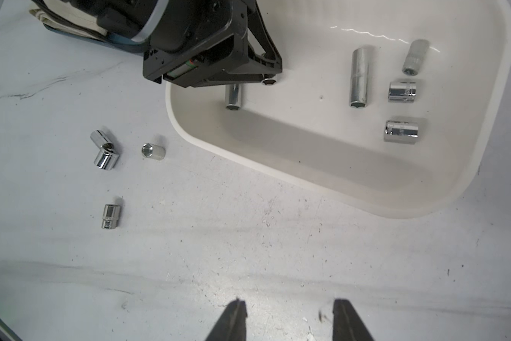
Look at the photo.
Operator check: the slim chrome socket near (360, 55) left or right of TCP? Right
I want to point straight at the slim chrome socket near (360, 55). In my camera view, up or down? Up
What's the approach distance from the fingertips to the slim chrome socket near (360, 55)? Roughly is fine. 0.19 m
